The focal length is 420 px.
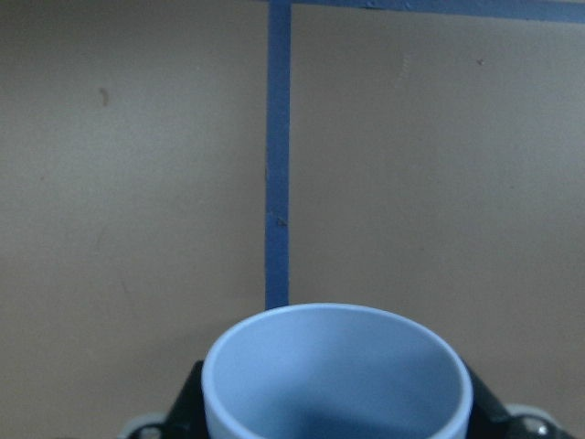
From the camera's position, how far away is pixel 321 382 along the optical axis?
0.167m

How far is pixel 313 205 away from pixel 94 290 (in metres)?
0.100

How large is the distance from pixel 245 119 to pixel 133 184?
0.055 m

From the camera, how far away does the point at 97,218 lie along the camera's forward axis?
17.9 cm

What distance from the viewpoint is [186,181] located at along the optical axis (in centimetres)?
18.3

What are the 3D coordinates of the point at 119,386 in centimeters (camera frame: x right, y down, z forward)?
(-7.3, 6.9, 17.7)

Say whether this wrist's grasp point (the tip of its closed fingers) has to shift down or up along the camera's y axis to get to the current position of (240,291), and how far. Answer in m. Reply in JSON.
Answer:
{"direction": "up", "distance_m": 0.027}

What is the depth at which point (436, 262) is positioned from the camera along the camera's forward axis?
191mm

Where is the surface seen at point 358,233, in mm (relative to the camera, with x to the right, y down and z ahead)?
(29, 6, 188)

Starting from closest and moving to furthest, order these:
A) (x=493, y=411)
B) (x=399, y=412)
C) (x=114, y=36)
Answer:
(x=493, y=411), (x=399, y=412), (x=114, y=36)

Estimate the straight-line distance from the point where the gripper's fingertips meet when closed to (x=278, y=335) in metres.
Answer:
0.024

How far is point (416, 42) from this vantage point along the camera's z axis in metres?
0.194

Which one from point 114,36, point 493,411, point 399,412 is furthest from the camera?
point 114,36

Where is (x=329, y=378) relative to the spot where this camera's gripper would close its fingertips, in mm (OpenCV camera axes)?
(2, 4, 6)

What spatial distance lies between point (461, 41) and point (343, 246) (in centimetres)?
11.0

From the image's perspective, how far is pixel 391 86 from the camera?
0.630ft

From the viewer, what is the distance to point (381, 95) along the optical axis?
0.192m

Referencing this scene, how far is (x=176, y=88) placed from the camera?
184mm

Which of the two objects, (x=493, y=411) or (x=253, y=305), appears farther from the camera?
(x=253, y=305)

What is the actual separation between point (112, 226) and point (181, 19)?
9.4cm

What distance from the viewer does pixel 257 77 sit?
18.7 centimetres

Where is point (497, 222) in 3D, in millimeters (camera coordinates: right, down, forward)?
(93, 1, 194)

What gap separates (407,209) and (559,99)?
91 mm

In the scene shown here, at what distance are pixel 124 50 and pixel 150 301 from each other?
10.8 cm

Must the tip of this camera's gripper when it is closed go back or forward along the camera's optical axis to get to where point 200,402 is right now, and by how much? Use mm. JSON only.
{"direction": "back", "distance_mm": 31}

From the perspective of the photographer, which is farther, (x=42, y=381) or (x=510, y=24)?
(x=510, y=24)

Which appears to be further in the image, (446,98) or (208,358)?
(446,98)
